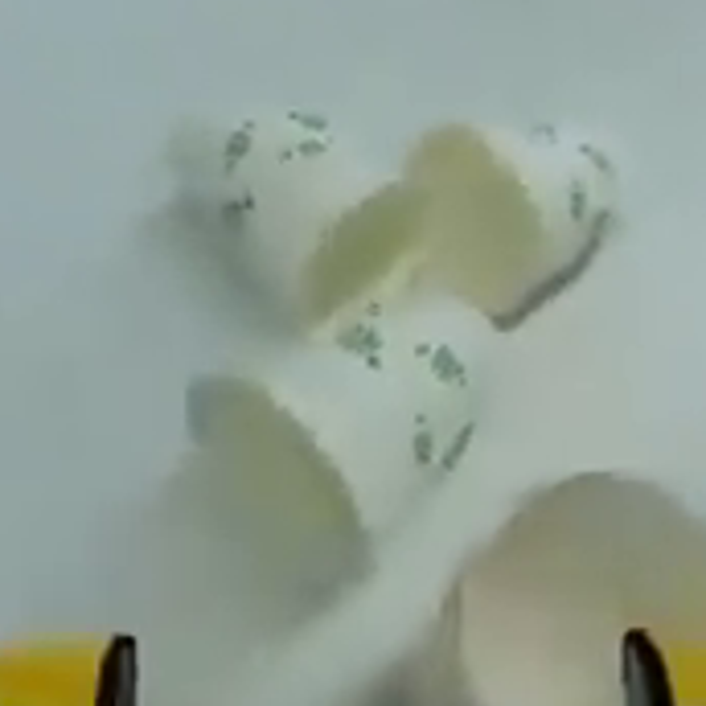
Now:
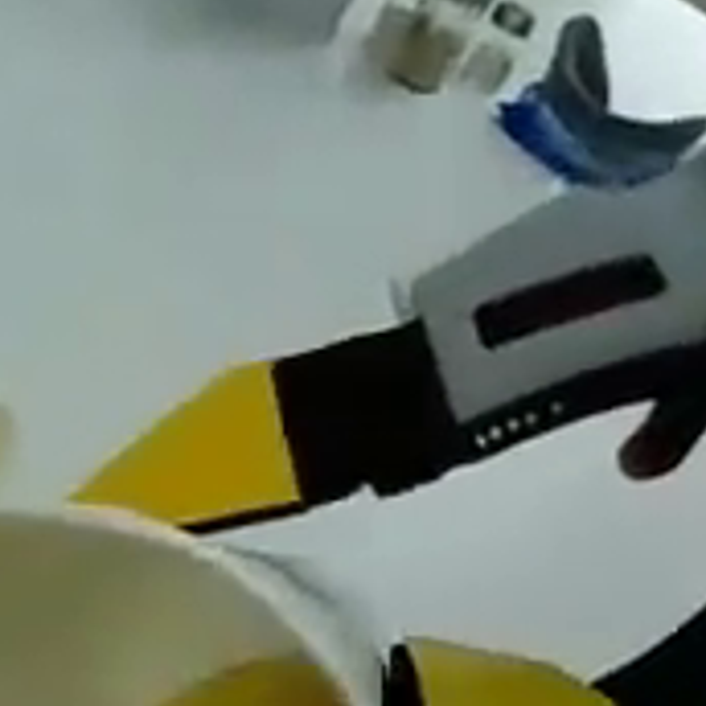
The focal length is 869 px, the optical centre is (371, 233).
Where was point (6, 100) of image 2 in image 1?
out of view
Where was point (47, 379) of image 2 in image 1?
hidden
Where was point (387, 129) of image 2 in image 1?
out of view
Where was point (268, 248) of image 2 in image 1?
[615, 32]
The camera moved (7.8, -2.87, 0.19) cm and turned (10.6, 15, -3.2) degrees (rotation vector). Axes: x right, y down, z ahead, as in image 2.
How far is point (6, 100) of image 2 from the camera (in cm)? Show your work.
Match in image 1: out of view, so can't triangulate
Depth by eye ~ 54.0 cm
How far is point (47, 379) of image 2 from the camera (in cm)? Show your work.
Match in image 1: hidden, so can't triangulate
Depth by eye ~ 38.7 cm
